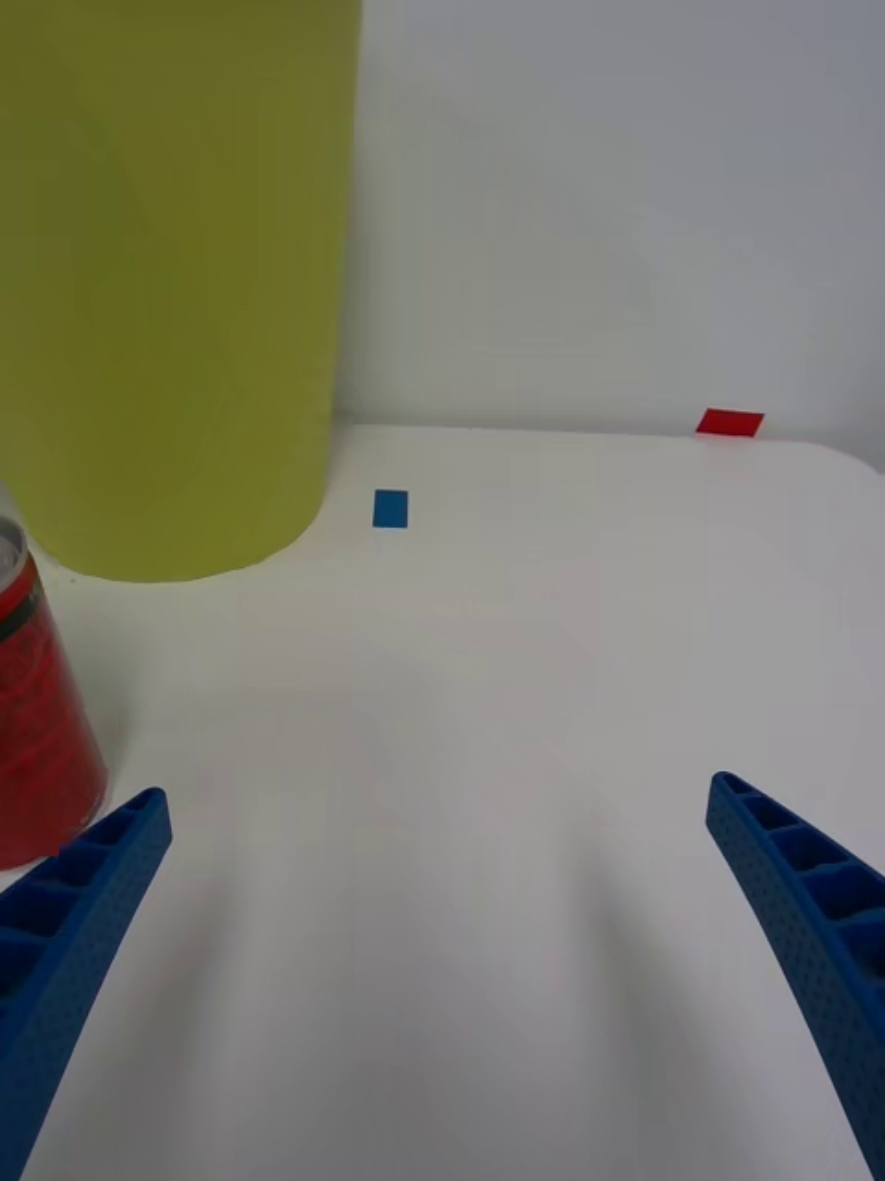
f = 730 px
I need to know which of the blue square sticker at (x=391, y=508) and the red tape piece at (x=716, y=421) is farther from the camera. The red tape piece
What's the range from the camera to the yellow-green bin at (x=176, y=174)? 229 mm
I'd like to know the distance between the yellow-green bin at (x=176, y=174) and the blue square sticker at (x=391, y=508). 203 mm
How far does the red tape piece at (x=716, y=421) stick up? 15 mm
